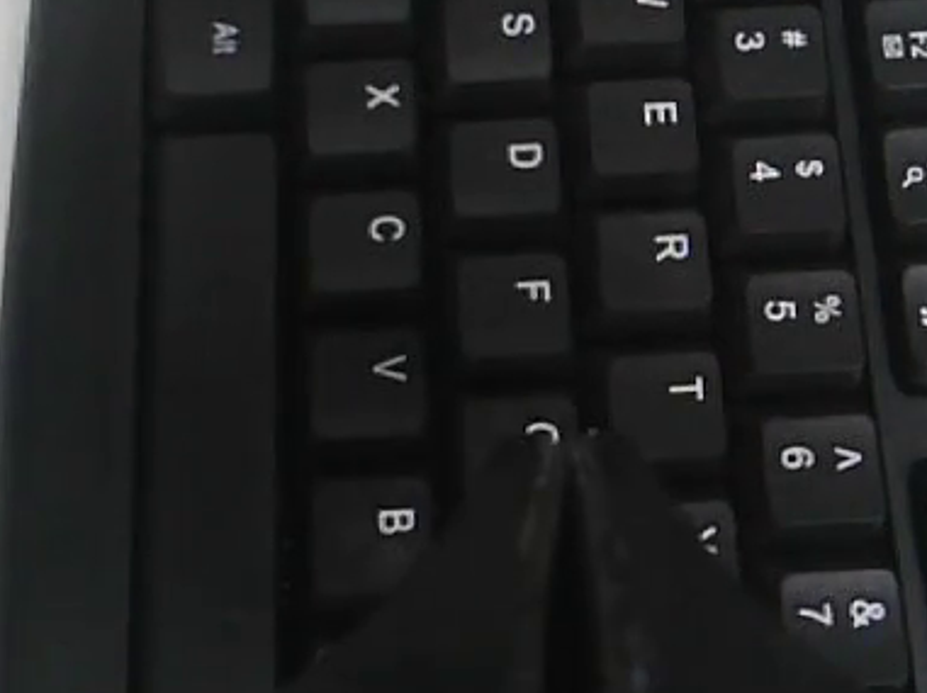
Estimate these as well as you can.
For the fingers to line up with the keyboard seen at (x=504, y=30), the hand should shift 0.3 inches left.
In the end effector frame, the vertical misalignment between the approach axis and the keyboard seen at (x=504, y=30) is 1.7 inches up.
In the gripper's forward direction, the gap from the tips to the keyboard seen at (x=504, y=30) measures 2.6 inches.
